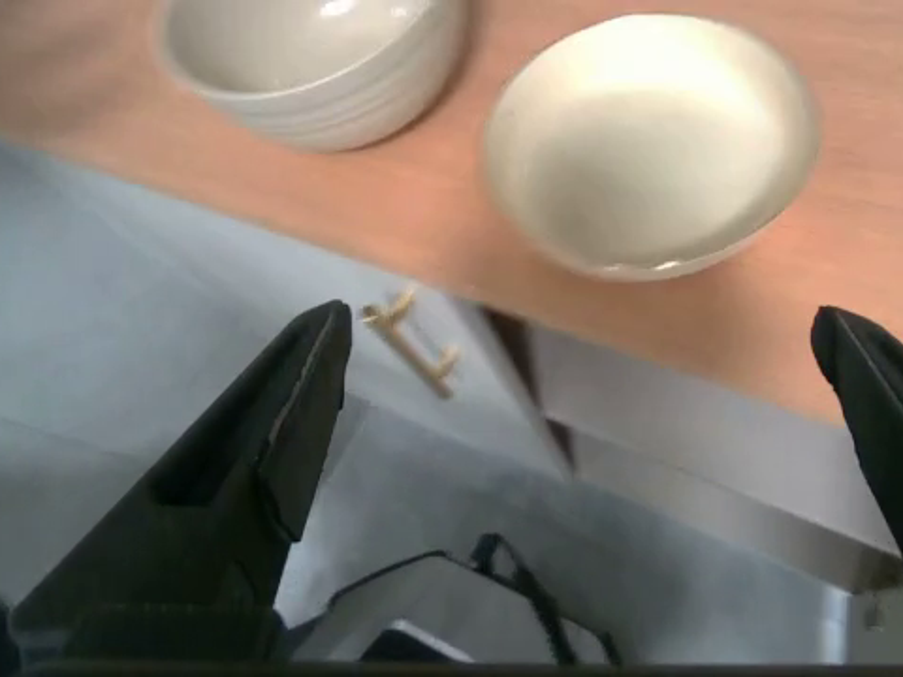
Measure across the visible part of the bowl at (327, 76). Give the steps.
Physical span ≈ 11.9 cm
Edge pixels: (175, 76), (450, 76)
Apparent span = 450 − 175 = 275 px
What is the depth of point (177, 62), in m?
0.273
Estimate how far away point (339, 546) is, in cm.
105.3
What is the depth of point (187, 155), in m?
0.343
